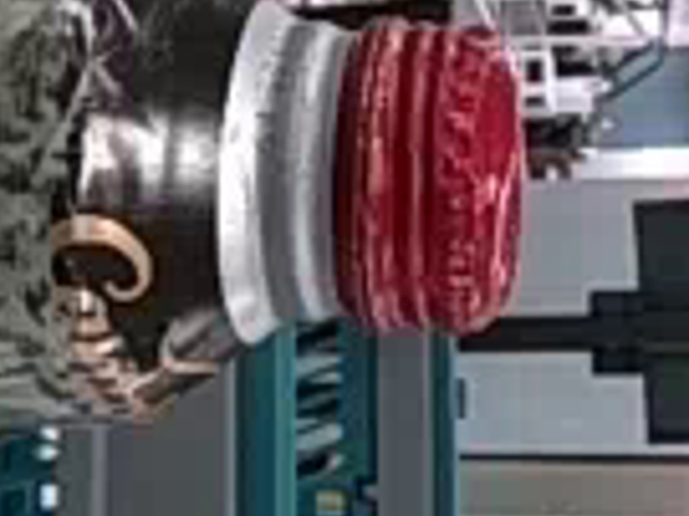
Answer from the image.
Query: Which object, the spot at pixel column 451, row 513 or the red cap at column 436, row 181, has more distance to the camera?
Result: The spot at pixel column 451, row 513
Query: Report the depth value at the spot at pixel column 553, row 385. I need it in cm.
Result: Approximately 229.8 cm
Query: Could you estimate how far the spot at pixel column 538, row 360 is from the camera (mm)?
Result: Approximately 2301 mm
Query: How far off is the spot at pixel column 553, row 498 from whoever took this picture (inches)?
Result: Approximately 87.7 in
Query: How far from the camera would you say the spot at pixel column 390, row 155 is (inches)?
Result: Approximately 5.3 in
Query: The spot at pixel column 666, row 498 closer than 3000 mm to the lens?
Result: Yes
